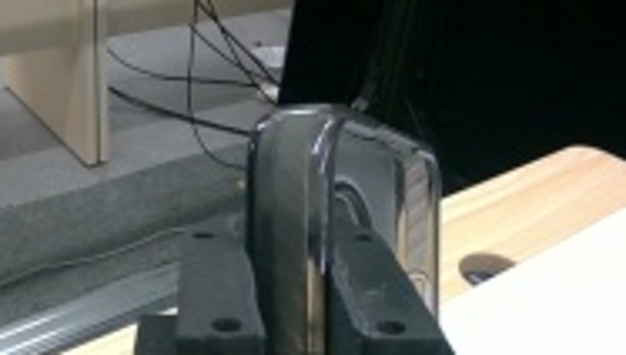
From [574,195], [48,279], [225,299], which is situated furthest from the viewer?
[48,279]

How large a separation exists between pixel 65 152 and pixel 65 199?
20.9 cm

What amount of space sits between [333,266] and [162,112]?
6.560ft

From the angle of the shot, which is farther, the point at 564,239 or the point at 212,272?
the point at 564,239

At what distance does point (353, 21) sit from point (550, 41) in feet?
1.314

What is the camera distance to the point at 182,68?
2297 millimetres

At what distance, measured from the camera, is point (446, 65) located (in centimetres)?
150.4

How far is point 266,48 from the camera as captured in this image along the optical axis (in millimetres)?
2111

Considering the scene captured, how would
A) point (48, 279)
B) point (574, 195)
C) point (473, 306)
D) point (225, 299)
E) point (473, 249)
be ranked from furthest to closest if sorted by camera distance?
point (48, 279), point (574, 195), point (473, 249), point (473, 306), point (225, 299)

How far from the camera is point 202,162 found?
72.18 inches

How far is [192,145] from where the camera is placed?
74.90 inches

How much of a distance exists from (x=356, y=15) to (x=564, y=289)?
1.129 m

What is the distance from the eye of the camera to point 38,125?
1881mm

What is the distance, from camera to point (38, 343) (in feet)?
4.032

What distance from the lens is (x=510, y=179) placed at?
63.9cm

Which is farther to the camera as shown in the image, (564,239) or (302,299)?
(564,239)

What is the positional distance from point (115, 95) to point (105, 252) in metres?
0.740

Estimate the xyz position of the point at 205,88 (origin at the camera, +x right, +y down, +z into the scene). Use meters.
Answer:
(-0.328, -0.266, 2.193)

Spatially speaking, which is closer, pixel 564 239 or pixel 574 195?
pixel 564 239

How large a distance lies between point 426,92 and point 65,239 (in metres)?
0.818

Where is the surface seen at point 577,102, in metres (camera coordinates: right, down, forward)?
(0.439, -0.124, 1.304)

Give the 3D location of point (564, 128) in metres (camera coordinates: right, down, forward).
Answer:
(0.429, -0.082, 1.337)

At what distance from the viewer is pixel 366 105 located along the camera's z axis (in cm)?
159.3
